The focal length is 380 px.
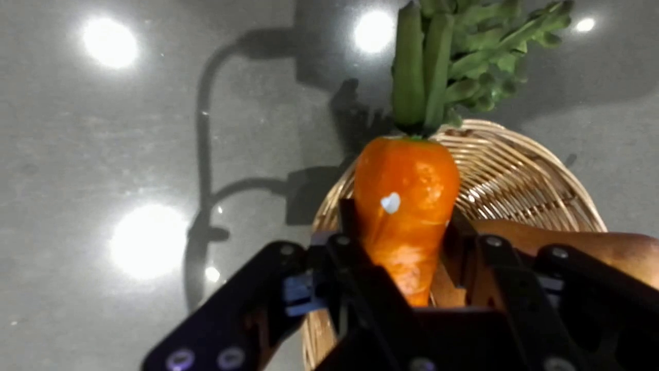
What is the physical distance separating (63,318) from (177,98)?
0.427 ft

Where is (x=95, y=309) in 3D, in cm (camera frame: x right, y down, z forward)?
(-12.4, 6.6, 20.1)

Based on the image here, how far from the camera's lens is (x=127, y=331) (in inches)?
8.04

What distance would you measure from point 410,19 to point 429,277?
9.8 cm

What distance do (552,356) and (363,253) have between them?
5.8 centimetres

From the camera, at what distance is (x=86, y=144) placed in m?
0.194

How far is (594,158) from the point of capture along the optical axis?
0.816 ft

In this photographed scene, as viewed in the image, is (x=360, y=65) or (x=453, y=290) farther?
(x=360, y=65)

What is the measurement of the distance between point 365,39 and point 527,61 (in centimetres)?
10.5

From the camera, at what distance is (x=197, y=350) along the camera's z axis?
8.0 centimetres

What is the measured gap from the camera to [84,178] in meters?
0.195

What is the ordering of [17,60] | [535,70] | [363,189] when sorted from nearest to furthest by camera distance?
[363,189]
[17,60]
[535,70]

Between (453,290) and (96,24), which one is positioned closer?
(453,290)

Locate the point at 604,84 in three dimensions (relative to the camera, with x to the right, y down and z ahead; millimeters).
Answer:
(178, -66, 246)

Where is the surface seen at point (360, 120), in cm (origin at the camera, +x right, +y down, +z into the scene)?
(1.8, -3.8, 21.9)

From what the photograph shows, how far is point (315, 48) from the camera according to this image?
0.211 m

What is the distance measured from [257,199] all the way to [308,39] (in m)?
0.093

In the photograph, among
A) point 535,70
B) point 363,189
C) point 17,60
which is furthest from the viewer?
point 535,70

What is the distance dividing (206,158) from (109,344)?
0.369ft

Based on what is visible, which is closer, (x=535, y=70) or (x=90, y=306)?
(x=90, y=306)

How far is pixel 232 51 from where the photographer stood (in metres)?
0.203

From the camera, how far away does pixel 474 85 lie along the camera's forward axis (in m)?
0.148

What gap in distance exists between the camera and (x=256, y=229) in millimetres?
213
